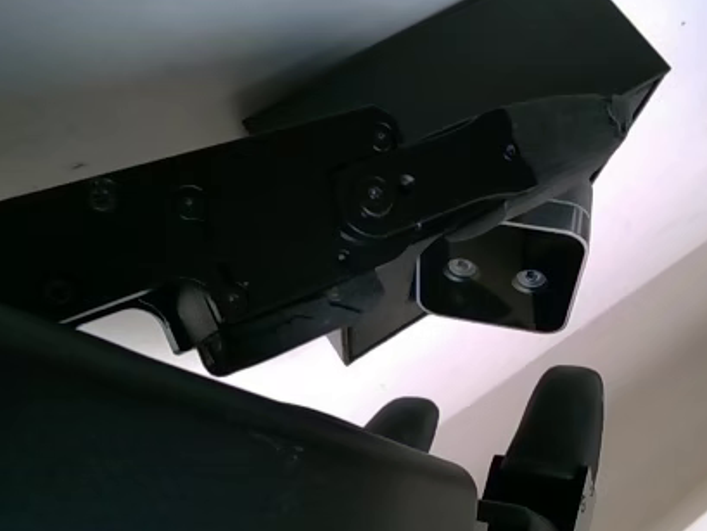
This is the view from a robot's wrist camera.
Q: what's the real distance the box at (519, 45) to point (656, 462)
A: about 65.8cm
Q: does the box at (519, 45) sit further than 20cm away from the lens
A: no
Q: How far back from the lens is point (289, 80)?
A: about 14.0cm
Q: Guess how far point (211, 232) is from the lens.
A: about 8.4cm
